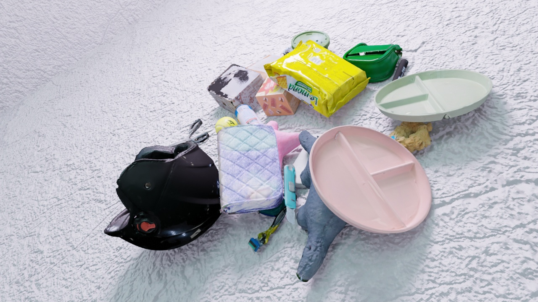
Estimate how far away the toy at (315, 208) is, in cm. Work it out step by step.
Opposite edges: (307, 131), (307, 281)
Real size across the line of sight ≈ 29.3 cm
Size in the image = 281 - 131 = 150 px
Focal length ≈ 390 px
Depth = focal length * real size / size in the image = 390 * 29.3 / 150 = 76.2 cm
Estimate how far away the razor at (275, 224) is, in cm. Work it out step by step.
Opposite edges: (284, 200), (251, 247)
Real size across the line of sight ≈ 11.8 cm
Size in the image = sqrt((284 - 251)^2 + (247 - 200)^2) = 57 px
Depth = focal length * real size / size in the image = 390 * 11.8 / 57 = 80.7 cm
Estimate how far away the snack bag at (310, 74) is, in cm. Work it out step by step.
Opposite edges: (264, 65), (369, 79)
Real size across the line of sight ≈ 27.1 cm
Size in the image = sqrt((369 - 264)^2 + (79 - 65)^2) = 106 px
Depth = focal length * real size / size in the image = 390 * 27.1 / 106 = 99.7 cm
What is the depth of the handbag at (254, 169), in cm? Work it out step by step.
Opposite edges: (250, 124), (250, 212)
Real size across the line of sight ≈ 19.0 cm
Size in the image = 212 - 124 = 88 px
Depth = focal length * real size / size in the image = 390 * 19.0 / 88 = 84.2 cm
